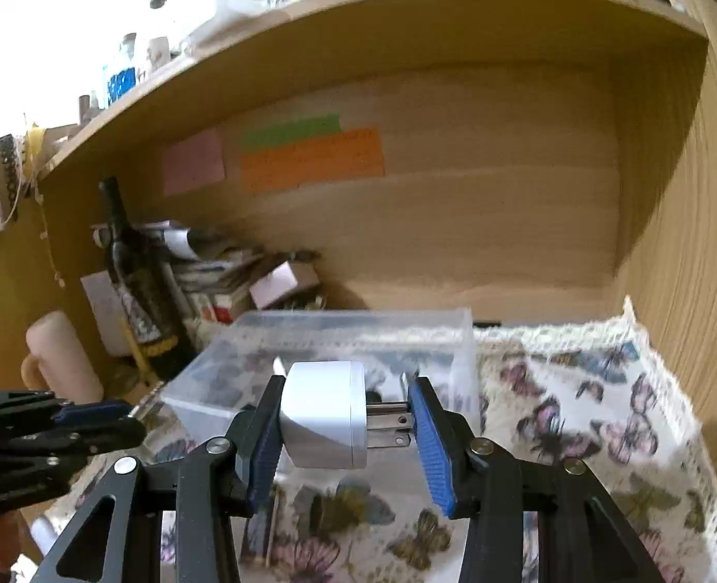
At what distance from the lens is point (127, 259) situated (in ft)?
1.060

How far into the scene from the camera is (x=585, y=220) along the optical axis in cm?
33.1

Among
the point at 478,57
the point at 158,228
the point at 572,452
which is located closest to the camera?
the point at 572,452

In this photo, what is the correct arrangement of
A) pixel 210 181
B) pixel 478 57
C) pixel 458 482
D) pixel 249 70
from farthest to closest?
pixel 210 181, pixel 478 57, pixel 249 70, pixel 458 482

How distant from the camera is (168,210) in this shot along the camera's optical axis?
0.490 meters

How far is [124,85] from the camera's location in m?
0.221

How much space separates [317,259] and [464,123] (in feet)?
0.900

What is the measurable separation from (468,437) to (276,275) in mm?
356

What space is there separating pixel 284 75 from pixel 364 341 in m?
0.322

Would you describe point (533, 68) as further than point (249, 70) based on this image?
Yes

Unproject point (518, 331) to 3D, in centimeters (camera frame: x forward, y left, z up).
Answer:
(35.1, -19.4, -4.7)

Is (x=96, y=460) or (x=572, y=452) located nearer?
(x=572, y=452)

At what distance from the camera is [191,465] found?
0.063m

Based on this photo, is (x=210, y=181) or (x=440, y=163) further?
(x=210, y=181)

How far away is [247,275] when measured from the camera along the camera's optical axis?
41.9cm

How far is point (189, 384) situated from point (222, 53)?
0.287m

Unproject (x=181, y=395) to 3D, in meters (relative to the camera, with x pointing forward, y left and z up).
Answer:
(0.253, 0.164, -0.095)

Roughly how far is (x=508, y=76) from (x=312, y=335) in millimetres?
404

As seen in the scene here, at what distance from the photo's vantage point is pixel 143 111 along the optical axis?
0.226m

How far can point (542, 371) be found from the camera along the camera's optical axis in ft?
0.964

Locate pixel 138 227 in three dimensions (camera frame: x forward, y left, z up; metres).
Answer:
(0.346, 0.290, 0.090)

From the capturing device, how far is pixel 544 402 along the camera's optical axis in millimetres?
255

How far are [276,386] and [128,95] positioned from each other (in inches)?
11.26
